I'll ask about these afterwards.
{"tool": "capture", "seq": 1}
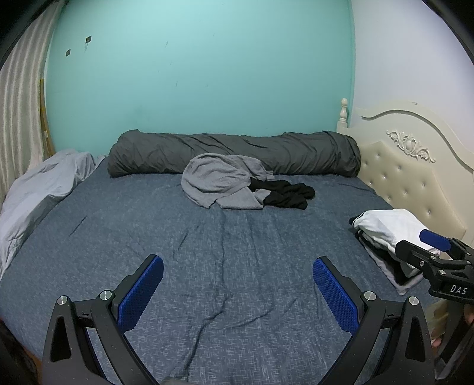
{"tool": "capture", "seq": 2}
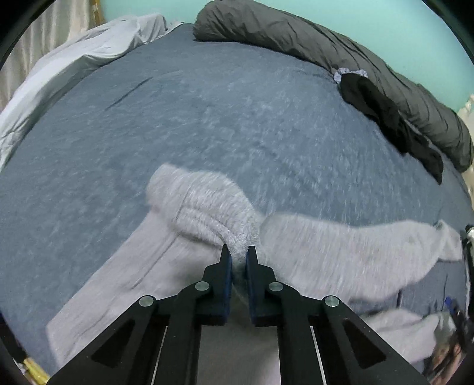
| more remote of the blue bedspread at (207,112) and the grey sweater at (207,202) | The blue bedspread. |
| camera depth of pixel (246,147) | 26.7 cm. |
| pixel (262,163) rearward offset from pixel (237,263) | 14.0 cm. |
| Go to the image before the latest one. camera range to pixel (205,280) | 48.7 cm. |
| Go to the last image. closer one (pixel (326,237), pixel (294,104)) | Pixel (326,237). |
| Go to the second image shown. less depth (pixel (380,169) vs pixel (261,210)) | Pixel (261,210). |
